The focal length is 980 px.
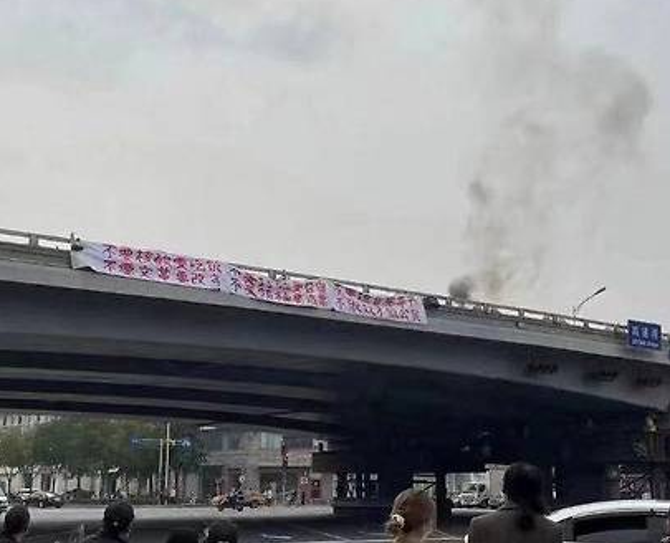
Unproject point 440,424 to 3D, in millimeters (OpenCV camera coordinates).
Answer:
(5506, 7967, 50840)

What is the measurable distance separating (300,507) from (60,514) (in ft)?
79.5

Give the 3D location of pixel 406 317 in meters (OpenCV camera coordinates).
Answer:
(2.33, 1.50, 32.05)

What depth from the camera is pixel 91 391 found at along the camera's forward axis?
147ft

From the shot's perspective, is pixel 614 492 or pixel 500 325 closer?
pixel 500 325

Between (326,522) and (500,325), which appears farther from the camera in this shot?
(326,522)

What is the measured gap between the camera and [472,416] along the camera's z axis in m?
47.2

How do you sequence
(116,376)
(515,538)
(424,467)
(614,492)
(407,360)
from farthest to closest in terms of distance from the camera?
(424,467), (614,492), (116,376), (407,360), (515,538)

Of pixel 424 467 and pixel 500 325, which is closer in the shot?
pixel 500 325

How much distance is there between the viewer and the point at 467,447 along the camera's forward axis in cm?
5384

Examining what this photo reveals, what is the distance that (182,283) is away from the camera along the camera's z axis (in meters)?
27.1

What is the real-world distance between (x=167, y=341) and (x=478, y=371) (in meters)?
12.6

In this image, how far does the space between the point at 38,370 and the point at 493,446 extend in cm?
2546

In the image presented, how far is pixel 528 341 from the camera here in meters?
35.7

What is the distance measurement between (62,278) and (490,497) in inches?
2301

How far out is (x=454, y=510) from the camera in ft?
203

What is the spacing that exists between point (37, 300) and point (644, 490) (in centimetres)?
4729

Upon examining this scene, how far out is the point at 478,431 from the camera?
5143 cm

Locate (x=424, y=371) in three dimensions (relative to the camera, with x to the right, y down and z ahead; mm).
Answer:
(3197, 3589, 35031)

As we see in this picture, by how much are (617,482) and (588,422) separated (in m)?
6.29

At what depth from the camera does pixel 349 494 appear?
67064 millimetres

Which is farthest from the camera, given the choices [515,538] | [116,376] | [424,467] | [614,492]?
[424,467]

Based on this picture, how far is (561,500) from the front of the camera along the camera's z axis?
46853mm
